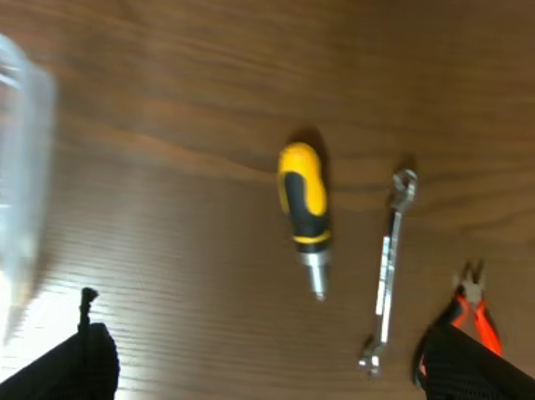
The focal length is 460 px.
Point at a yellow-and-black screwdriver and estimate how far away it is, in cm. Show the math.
Pixel: (301, 183)
Edge pixels: (292, 224), (328, 217)
Size in the image = sqrt((328 - 292)^2 + (224 - 217)^2) = 37 px
True size ≈ 2.5 cm
Depth = focal length * true size / size in the image = 460 * 2.5 / 37 = 31.1 cm
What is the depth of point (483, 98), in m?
0.343
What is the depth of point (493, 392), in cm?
6.7
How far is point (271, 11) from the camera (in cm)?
30.3
